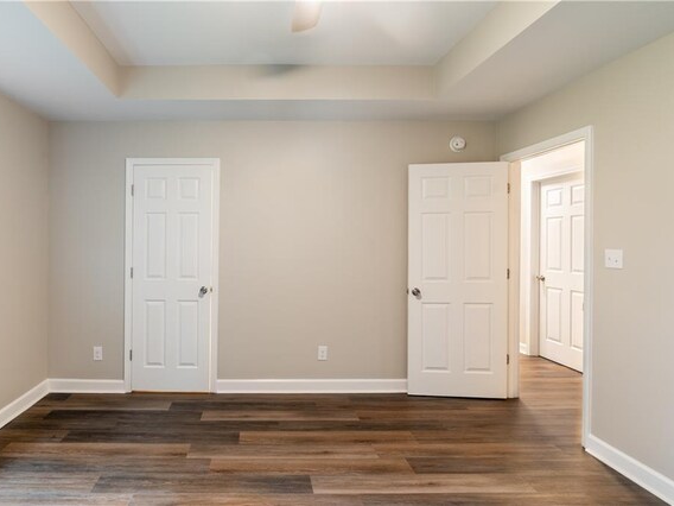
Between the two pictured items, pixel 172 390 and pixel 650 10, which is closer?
pixel 650 10

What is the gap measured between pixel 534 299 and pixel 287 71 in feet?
13.1

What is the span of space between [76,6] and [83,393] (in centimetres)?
306

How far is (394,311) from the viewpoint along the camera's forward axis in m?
3.95

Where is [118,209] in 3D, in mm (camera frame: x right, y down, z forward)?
(-1931, -383, 3935)

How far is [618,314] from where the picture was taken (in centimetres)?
254

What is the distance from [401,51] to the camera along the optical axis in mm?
3058

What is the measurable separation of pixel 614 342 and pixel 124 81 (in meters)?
3.80

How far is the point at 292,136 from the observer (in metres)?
3.91

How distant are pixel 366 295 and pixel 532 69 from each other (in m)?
2.19

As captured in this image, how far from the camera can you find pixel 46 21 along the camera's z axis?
2225 millimetres

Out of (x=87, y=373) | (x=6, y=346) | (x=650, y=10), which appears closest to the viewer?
(x=650, y=10)

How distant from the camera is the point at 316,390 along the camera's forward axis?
393 cm

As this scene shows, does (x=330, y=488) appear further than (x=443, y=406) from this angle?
No

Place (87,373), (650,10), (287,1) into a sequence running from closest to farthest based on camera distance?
(650,10) → (287,1) → (87,373)

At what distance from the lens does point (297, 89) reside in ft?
10.9

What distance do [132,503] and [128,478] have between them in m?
0.27

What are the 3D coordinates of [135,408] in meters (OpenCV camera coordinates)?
(-1.60, 1.24, 3.55)

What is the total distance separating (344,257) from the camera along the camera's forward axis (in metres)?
3.95

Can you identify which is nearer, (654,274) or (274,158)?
(654,274)

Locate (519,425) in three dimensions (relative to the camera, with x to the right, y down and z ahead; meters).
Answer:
(1.34, 1.27, 3.17)

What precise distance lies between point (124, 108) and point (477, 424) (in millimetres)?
3665

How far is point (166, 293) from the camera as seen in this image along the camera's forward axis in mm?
3942
